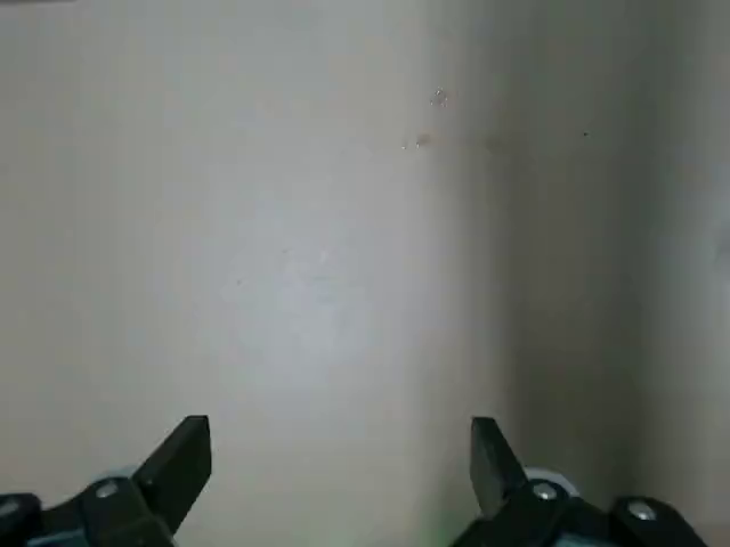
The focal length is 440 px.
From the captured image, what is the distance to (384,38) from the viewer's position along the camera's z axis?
512mm

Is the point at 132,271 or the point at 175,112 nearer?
the point at 175,112

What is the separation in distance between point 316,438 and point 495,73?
1.750 ft

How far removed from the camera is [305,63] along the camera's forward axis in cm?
52.4

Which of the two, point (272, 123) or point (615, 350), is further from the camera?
point (615, 350)

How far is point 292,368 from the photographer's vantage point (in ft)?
2.012

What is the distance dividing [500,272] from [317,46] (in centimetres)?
35.5

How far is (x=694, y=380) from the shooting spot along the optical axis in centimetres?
58.1

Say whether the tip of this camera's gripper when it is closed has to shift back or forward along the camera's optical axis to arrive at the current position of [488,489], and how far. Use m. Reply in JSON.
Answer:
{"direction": "back", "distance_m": 0.036}

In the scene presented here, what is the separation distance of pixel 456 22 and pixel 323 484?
641mm

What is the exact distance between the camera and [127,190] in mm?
571

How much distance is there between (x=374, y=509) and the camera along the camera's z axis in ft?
2.154

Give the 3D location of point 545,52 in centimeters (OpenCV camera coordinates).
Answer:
(20.6, -26.2, 50.6)

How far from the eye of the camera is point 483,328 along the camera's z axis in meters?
0.584

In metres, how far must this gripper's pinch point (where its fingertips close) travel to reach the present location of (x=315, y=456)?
0.532

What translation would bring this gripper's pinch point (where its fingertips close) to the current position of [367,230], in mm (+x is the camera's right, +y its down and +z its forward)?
(9, -113, 408)

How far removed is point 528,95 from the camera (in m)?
0.517

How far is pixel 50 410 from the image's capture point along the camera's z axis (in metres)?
0.653

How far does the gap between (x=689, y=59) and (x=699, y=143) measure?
3.71 inches

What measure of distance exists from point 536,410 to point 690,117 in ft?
1.336

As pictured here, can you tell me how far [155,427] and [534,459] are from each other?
1.805 feet

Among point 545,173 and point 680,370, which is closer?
point 545,173

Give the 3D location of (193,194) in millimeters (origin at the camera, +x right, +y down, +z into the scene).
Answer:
(-223, -110, 567)

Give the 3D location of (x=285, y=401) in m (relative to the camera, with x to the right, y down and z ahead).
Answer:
(-0.115, 0.173, 0.625)

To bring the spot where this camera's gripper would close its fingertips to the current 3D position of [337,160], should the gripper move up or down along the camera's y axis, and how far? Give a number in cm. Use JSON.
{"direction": "up", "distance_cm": 19.9}
